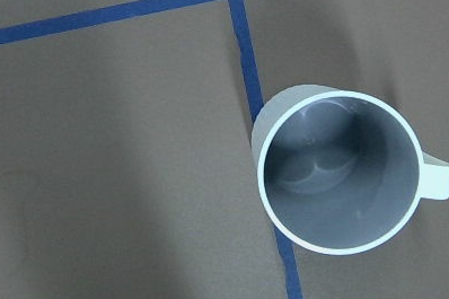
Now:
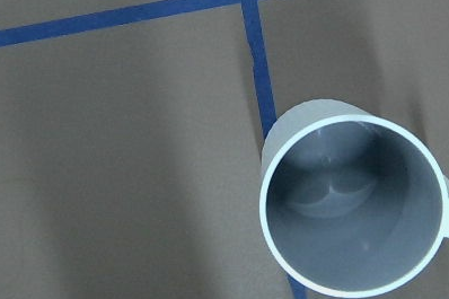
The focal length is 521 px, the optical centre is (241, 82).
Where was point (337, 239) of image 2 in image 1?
[325, 210]
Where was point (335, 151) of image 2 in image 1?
[318, 132]
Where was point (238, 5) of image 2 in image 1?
[224, 0]
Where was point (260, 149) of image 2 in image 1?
[249, 132]
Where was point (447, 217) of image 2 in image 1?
[423, 178]
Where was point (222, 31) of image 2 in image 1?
[211, 24]
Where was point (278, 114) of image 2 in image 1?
[264, 100]
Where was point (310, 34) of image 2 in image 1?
[292, 25]
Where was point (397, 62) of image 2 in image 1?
[371, 48]
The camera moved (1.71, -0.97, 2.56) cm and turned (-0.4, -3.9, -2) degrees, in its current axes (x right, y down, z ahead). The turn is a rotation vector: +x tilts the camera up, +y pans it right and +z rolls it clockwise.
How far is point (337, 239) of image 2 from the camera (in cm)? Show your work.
Match in image 1: (325, 210)
Lens distortion: small
Without the rotation = (325, 210) rotated by (0.4, 3.9, 2) degrees = (357, 211)
Disparity in y = 211 - 239 = -28 px
Pixels from centre = 211 - 82 = 129 px
Depth = (focal length * move down - pixels from centre * move ahead) / disparity = (521 * (-0.97) - 129 * 2.56) / (-28) = (-505.37 - 330.24) / (-28) = -835.61 / (-28) = 29.8 cm
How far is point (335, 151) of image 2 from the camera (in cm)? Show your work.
Match in image 1: (318, 132)
Lens distortion: small
Without the rotation = (318, 132) rotated by (0.4, 3.9, 2) degrees = (353, 132)
Disparity in y = 132 - 151 = -19 px
Pixels from centre = 132 - 82 = 50 px
Depth = (focal length * move down - pixels from centre * move ahead) / disparity = (521 * (-0.97) - 50 * 2.56) / (-19) = (-505.37 - 128) / (-19) = -633.37 / (-19) = 33.3 cm
